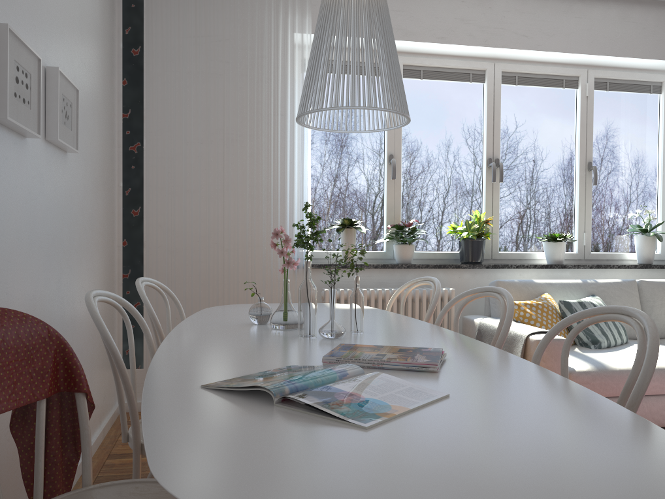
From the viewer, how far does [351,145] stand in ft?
13.6

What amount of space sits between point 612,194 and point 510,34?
4.90 feet

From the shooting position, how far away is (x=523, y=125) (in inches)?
173

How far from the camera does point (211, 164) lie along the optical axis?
143 inches

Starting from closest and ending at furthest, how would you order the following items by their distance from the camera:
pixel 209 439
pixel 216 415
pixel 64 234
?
pixel 209 439 < pixel 216 415 < pixel 64 234

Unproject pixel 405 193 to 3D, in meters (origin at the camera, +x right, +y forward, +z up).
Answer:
(0.53, 4.22, 0.41)

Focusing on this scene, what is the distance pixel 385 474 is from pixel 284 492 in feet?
0.43

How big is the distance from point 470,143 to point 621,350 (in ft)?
5.92

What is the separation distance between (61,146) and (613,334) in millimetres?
3117

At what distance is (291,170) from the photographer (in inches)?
147

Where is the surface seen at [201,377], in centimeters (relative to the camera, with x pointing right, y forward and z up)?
(-28, 122, -27)

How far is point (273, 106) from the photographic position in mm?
3698

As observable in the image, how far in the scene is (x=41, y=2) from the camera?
6.96 ft

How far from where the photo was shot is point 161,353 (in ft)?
4.91

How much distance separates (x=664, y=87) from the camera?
4.56 m

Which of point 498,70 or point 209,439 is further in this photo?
point 498,70

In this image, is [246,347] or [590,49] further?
[590,49]

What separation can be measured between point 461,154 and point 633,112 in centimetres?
147

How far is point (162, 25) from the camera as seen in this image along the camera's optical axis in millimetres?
3582

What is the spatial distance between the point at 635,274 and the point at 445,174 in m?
1.58

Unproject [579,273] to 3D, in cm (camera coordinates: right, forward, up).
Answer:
(179, 420, -17)

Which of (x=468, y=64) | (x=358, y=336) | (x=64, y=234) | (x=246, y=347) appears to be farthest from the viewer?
(x=468, y=64)

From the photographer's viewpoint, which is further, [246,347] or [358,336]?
[358,336]
